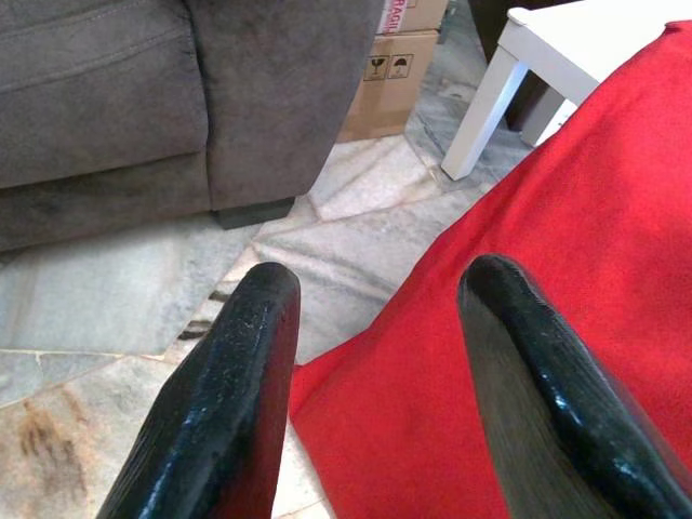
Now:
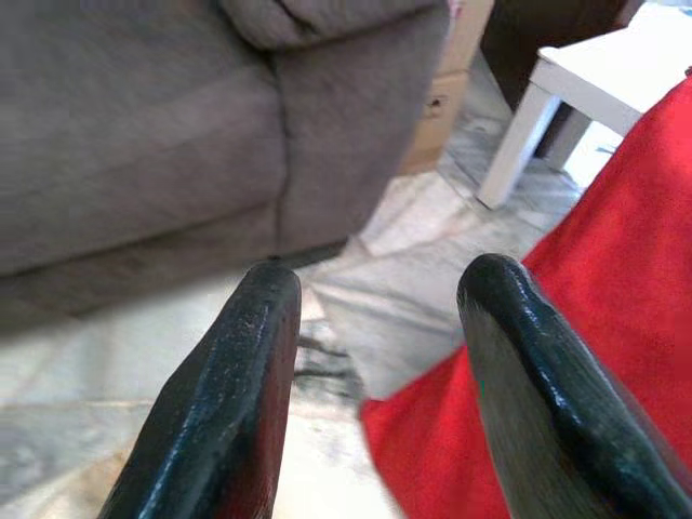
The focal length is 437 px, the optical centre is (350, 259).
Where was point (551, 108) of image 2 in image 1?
[518, 76]
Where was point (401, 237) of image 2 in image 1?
[355, 202]
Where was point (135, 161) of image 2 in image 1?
[18, 90]
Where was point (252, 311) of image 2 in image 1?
on the gripper
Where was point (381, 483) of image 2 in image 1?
[296, 448]
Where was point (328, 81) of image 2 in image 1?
[249, 19]
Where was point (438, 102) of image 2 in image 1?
[404, 61]
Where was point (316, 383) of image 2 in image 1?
hidden
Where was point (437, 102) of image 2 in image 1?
[403, 60]
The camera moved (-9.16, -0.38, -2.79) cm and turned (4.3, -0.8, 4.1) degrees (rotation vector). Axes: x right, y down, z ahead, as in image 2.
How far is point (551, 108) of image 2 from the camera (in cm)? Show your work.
Same point in image 1: (518, 76)
Lens distortion: small
Without the rotation = (518, 76) rotated by (-4.3, 0.8, -4.1) degrees = (508, 101)
Shift in x = 508 - 551 = -43 px
Pixels from centre = 508 - 350 = 158 px
Depth = (focal length × move right - pixels from centre × move ahead) / shift = (437 × (-9.16) - 158 × (-2.79)) / (-43) = (-4002.92 - (-440.82)) / (-43) = -3562.1 / (-43) = 82.8 cm
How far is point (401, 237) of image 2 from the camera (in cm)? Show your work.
Same point in image 1: (355, 202)
Lens distortion: small
Without the rotation = (355, 202) rotated by (-4.3, 0.8, -4.1) degrees = (358, 235)
Shift in x = 358 - 401 = -43 px
Pixels from centre = 358 - 350 = 8 px
Depth = (focal length × move right - pixels from centre × move ahead) / shift = (437 × (-9.16) - 8 × (-2.79)) / (-43) = (-4002.92 - (-22.32)) / (-43) = -3980.6 / (-43) = 92.6 cm
